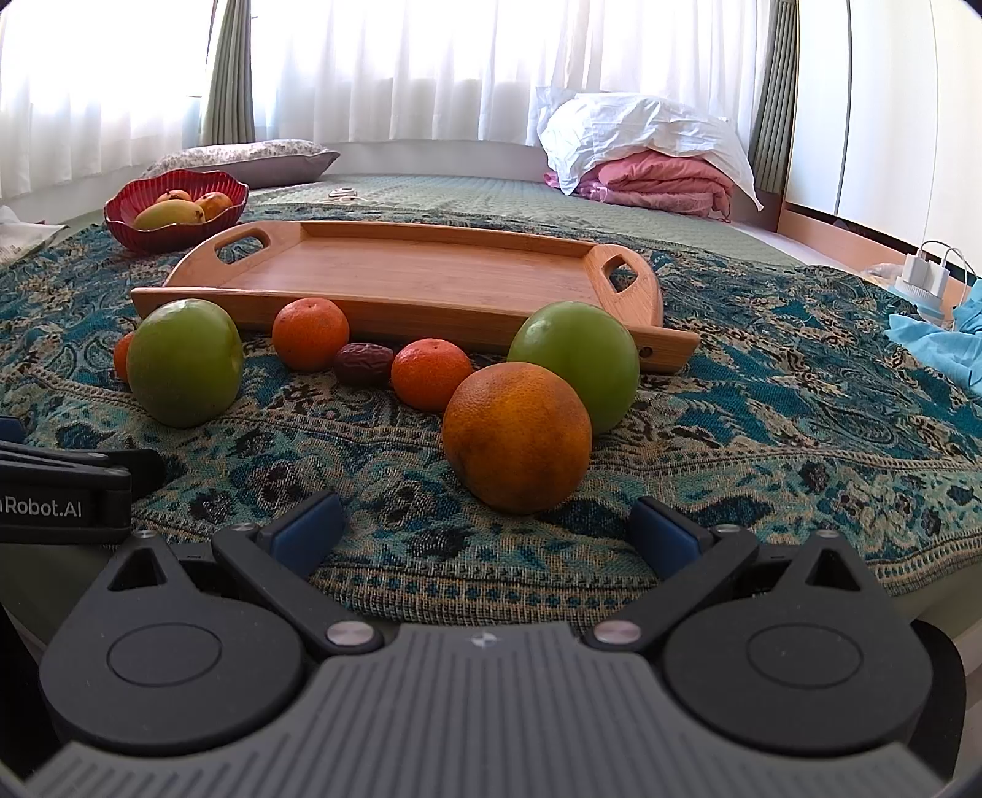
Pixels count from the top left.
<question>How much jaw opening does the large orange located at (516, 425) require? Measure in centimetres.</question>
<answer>Looks like 4.9 centimetres.</answer>
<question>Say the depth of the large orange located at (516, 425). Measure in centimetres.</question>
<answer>I'd say 13.0 centimetres.</answer>
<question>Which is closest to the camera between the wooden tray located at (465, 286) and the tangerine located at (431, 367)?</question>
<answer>Should be the tangerine.</answer>
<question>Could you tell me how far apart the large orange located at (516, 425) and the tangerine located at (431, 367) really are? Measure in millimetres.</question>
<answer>Around 74 millimetres.</answer>
